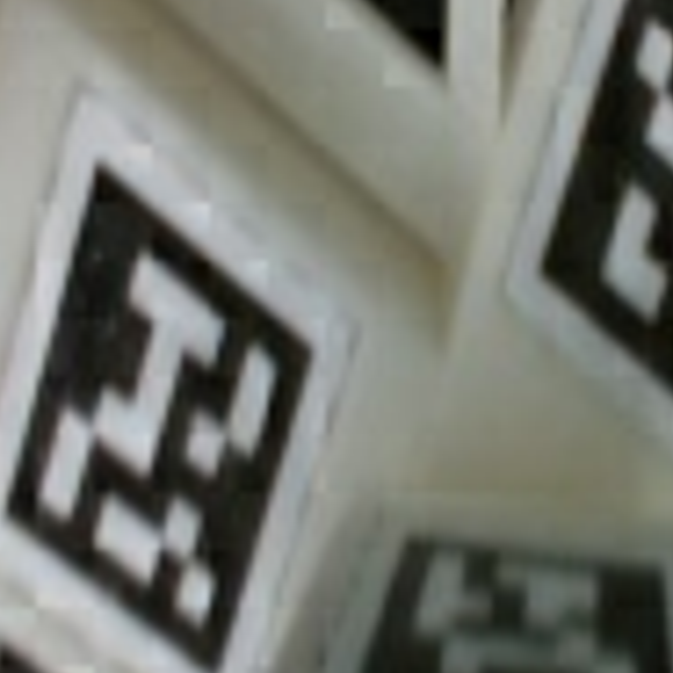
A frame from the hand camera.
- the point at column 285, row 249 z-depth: 0.096m
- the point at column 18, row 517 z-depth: 0.100m
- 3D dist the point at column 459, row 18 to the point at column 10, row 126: 0.038m
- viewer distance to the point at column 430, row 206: 0.103m
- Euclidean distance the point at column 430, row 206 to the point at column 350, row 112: 0.009m
